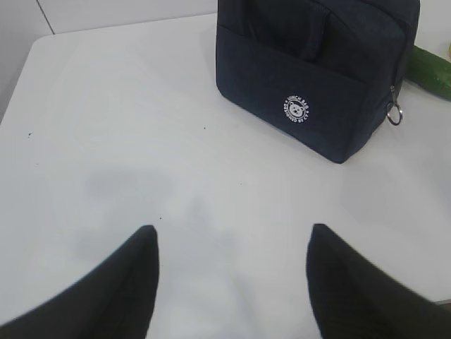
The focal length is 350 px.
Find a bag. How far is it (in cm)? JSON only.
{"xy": [317, 70], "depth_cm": 36.6}
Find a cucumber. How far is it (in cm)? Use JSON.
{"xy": [431, 69], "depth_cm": 47.8}
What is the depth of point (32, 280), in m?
0.356
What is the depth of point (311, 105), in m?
0.395
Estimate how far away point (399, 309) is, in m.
0.070
